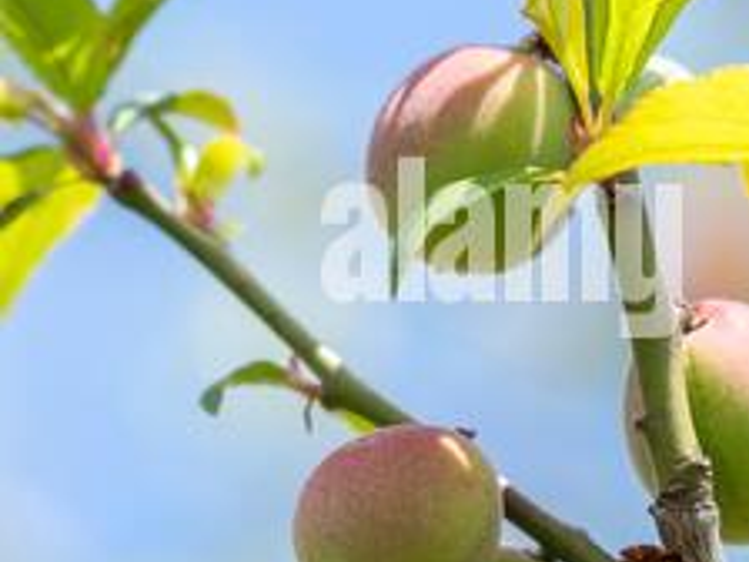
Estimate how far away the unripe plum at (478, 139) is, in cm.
50.3
